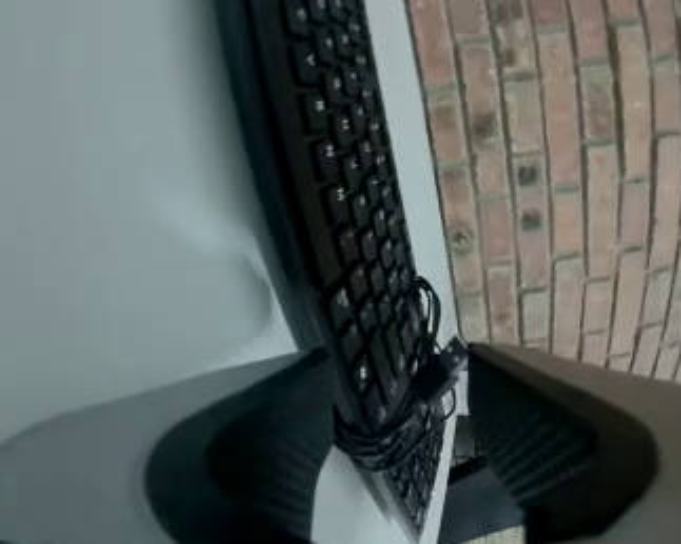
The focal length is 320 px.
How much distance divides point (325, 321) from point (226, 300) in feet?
0.141

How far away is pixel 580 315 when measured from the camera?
20.57 inches

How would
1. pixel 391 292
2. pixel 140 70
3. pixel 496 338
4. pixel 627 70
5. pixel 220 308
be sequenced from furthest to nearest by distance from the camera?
pixel 496 338
pixel 627 70
pixel 391 292
pixel 220 308
pixel 140 70

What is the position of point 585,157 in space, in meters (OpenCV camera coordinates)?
(0.385, -0.168, 0.387)

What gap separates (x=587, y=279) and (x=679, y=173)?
25.2 centimetres

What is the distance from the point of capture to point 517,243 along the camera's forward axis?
1.653ft

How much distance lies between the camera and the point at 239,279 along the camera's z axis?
0.469ft

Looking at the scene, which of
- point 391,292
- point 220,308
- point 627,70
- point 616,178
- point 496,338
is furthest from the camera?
point 496,338

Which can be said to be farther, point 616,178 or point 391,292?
point 616,178

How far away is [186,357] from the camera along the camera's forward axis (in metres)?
0.119

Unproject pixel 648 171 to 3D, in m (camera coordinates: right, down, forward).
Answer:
(0.496, -0.139, 0.353)

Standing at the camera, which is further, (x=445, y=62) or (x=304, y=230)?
(x=445, y=62)

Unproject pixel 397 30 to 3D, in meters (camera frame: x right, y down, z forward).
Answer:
(0.069, -0.328, 0.349)

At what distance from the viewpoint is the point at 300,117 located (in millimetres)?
116

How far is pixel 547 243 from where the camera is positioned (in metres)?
0.483

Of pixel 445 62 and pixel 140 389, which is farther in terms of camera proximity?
pixel 445 62

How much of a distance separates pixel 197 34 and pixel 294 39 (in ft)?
0.139

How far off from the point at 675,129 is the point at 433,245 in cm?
45.5

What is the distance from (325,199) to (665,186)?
0.588 metres

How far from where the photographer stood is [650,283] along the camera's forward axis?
0.437 m

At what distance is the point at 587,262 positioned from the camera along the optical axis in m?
0.469

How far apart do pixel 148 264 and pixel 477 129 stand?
48.8 cm

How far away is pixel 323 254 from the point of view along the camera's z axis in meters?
0.132
